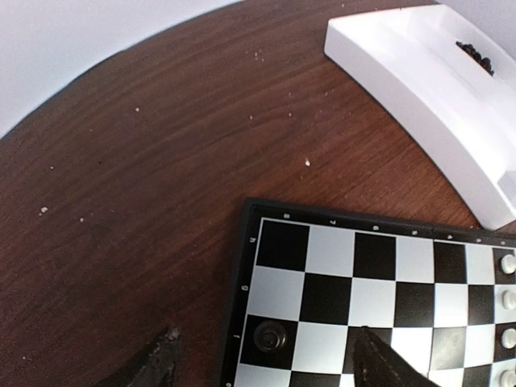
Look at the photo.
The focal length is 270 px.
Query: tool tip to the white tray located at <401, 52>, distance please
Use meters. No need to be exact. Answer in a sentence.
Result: Measured at the fingertips, my distance to the white tray located at <401, 52> is 0.35m.
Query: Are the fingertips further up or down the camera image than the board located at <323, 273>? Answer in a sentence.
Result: The fingertips are further down in the camera image.
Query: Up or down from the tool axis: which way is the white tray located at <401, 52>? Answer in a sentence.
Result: In the gripper's frame, the vertical direction toward the white tray located at <401, 52> is up.
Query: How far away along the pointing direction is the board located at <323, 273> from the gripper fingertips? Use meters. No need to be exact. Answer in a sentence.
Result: For the fingertips to be even with the board located at <323, 273>, the arm must advance 0.07m.
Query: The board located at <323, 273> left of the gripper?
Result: no
